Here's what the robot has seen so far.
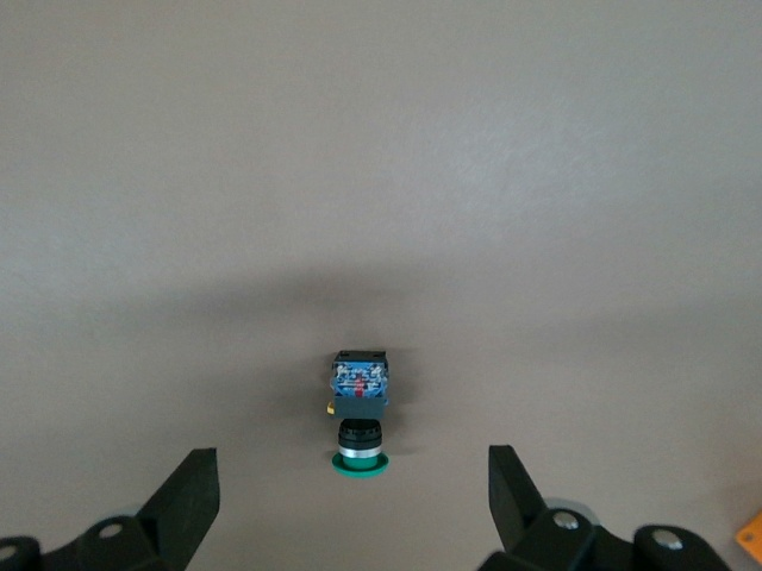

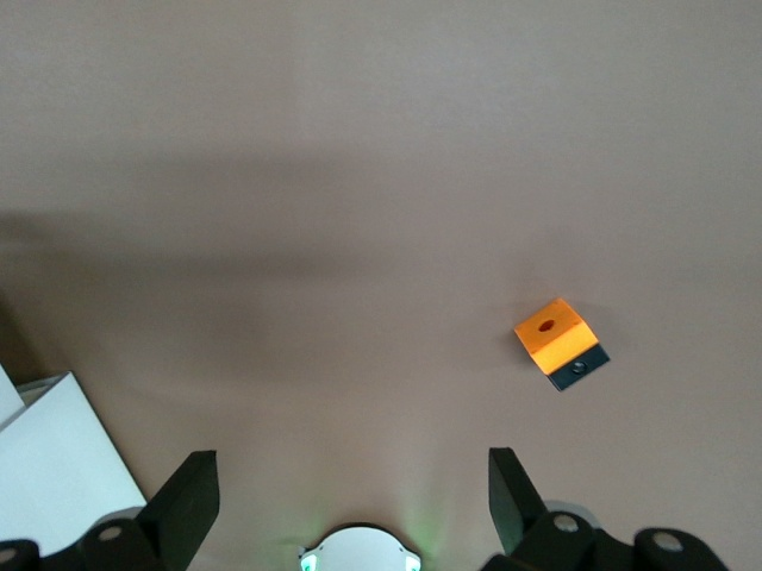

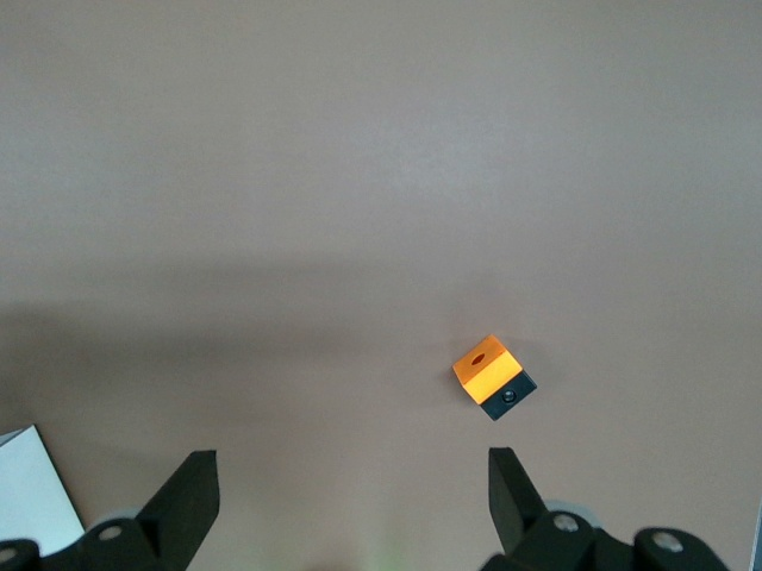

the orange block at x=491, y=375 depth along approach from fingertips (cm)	39.6
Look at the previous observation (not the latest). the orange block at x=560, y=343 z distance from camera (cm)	52.5
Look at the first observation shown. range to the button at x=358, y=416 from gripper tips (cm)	13.4
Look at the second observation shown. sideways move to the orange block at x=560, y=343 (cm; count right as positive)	21.6
